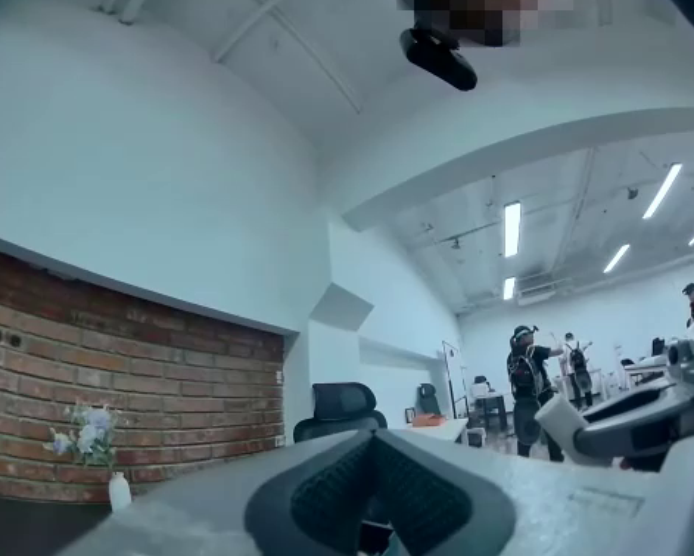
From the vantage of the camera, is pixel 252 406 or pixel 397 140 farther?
pixel 397 140

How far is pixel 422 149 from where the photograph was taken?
3.757ft

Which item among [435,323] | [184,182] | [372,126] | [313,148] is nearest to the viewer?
[184,182]

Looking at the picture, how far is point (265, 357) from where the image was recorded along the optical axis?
957 millimetres

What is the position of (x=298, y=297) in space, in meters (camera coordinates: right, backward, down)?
(-0.241, -1.088, 0.092)

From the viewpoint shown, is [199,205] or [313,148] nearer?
[199,205]

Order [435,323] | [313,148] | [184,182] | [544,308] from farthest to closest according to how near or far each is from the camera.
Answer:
[544,308] > [435,323] > [313,148] > [184,182]

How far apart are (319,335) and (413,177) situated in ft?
3.102

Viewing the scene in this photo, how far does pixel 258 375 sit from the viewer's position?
890mm

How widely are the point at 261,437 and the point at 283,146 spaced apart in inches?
66.93

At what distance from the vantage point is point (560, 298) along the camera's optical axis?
3.624 metres

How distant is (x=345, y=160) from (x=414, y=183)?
61.9cm

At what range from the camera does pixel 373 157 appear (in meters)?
1.359

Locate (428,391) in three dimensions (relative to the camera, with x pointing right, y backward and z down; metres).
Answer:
(0.927, -2.220, 1.286)

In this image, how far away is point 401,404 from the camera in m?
1.802

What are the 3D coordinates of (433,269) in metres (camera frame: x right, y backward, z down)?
(1.475, -3.642, -0.177)

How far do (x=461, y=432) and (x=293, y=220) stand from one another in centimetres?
186.2

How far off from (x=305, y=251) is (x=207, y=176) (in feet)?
1.941

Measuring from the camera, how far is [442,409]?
8.556ft

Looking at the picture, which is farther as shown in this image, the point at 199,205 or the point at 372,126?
the point at 372,126

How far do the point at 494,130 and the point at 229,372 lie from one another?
1.663m

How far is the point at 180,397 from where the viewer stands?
603 millimetres

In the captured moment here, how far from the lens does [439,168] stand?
1.067 m
